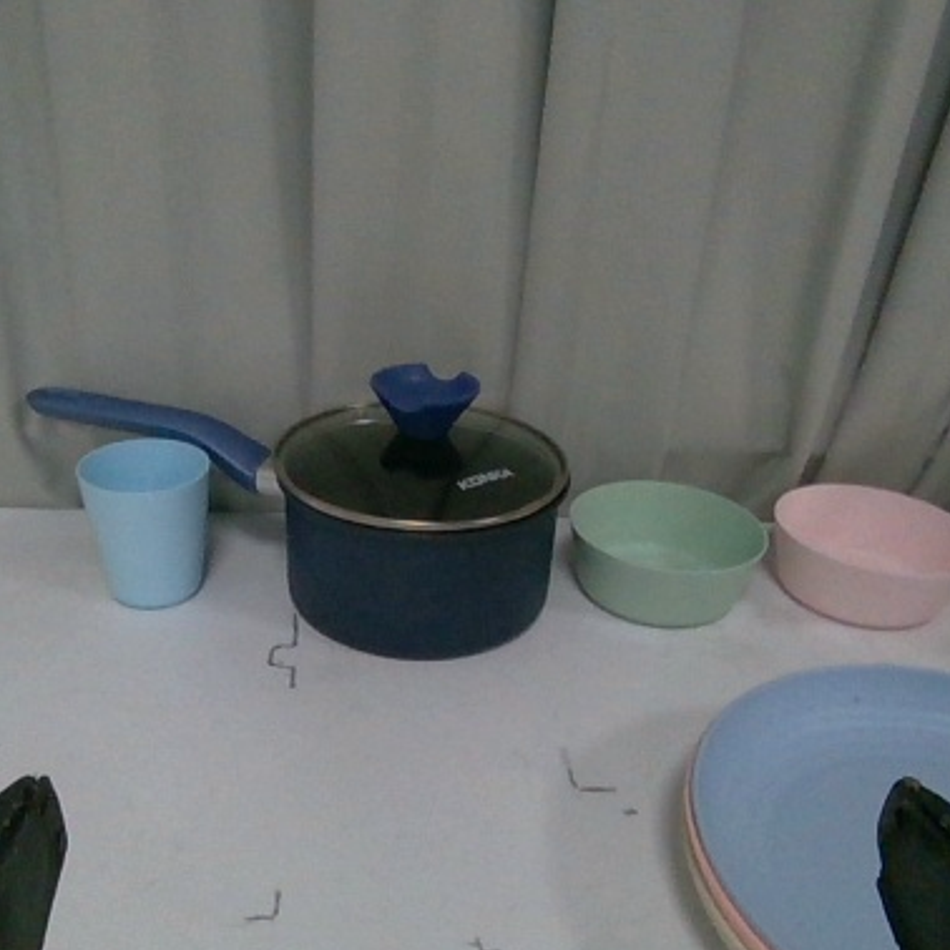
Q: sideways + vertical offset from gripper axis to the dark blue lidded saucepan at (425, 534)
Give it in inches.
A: right: 1.0in and down: 6.5in
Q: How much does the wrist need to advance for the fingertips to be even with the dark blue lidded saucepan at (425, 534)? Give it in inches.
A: approx. 14.6in
